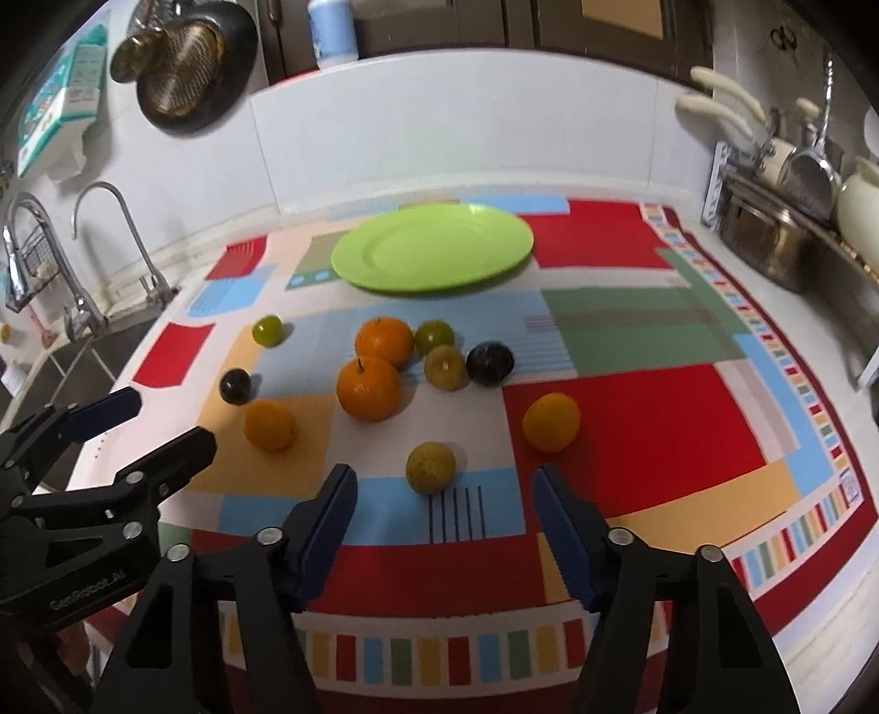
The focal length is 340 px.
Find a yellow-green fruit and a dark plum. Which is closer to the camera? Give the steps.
Yellow-green fruit: at (430, 466), depth ≈ 16.1 cm
Dark plum: at (490, 363), depth ≈ 20.4 cm
Comparison: 16.1 < 20.4
Closer to the camera: yellow-green fruit
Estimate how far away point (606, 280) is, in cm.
29.8
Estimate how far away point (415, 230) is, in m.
0.385
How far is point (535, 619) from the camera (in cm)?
12.1
